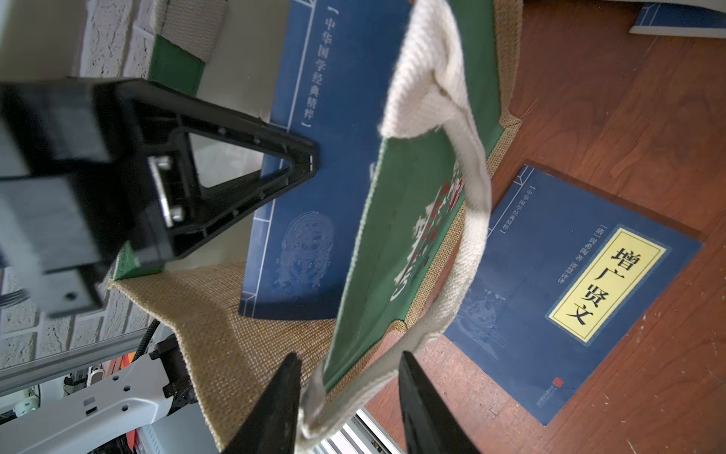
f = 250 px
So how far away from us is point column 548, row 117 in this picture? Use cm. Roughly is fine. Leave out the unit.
24
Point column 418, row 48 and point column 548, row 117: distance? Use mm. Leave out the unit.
257
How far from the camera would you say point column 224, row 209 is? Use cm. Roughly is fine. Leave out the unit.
14
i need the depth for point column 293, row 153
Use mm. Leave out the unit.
144
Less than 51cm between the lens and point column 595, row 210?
yes
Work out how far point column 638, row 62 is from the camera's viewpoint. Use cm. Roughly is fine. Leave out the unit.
21
